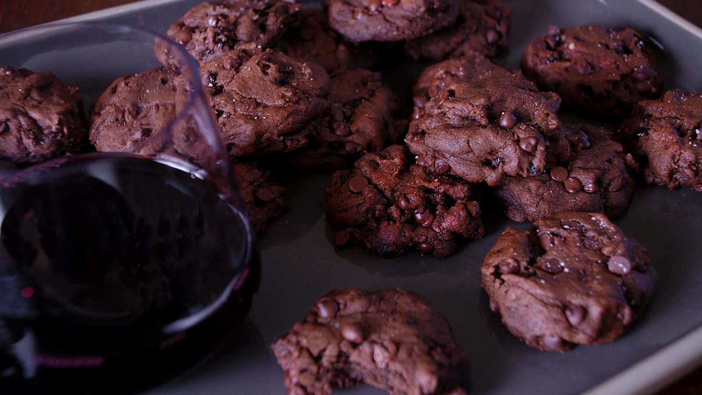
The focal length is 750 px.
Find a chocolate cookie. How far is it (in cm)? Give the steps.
Location: (568, 281)
Opposite edges: (482, 284), (655, 278)
Span in pixels = sqrt((655 - 482)^2 + (284 - 278)^2) = 173 px
Actual span ≈ 6.5 cm
Depth = focal length * actual span / span in pixels = 750 * 6.5 / 173 = 28.2 cm
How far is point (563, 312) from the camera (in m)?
0.27
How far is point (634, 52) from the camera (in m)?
0.37
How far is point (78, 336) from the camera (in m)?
0.26
